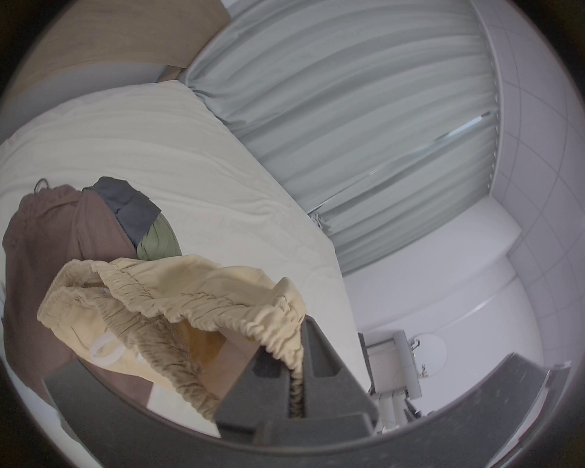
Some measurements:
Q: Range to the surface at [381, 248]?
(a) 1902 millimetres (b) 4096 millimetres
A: a
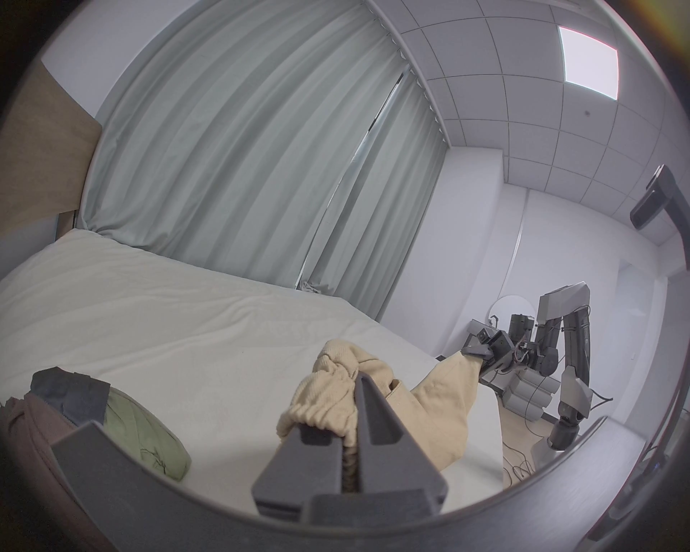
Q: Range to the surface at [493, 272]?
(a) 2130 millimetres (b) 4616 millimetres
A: a
